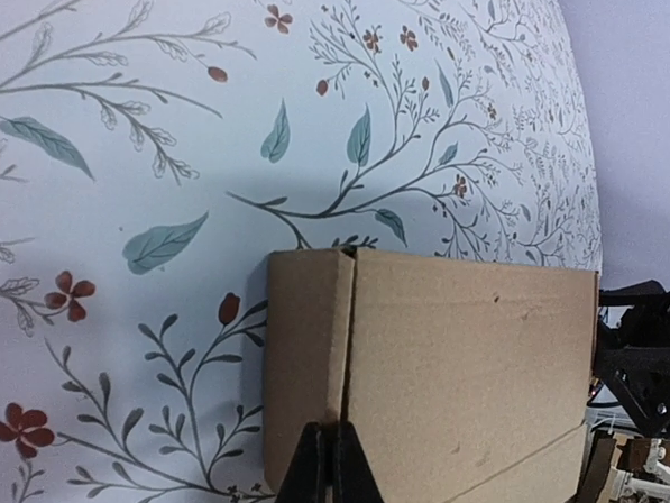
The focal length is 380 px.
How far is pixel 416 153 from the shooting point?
7.84 inches

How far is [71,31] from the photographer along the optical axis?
0.088 metres

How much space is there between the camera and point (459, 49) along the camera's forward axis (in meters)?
0.239

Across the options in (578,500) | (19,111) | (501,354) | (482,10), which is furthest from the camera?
(578,500)

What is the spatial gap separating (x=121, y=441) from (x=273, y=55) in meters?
0.154

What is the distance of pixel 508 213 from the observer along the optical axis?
279 millimetres

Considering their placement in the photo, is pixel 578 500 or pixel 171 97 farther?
pixel 578 500

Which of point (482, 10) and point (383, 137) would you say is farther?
point (482, 10)

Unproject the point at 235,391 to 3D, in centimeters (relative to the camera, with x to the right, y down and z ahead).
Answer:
(-3.6, 5.1, 13.0)

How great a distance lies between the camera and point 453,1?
241 millimetres

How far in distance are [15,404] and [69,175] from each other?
71 millimetres

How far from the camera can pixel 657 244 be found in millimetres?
518

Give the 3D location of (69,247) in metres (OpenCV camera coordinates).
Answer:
(-0.078, -0.001, 0.094)

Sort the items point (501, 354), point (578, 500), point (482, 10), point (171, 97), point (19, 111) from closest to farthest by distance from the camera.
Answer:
point (19, 111) < point (171, 97) < point (501, 354) < point (482, 10) < point (578, 500)

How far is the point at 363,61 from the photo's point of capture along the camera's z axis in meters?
0.173

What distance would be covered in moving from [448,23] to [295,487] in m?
0.281

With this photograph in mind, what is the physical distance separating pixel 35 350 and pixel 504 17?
0.433 meters

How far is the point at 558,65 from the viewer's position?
1.435 feet

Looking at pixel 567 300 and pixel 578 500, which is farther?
pixel 578 500

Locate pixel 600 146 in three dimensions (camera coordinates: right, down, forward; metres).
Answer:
(0.486, -0.188, 0.565)

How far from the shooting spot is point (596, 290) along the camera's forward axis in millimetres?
189

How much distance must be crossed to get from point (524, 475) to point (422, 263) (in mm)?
126
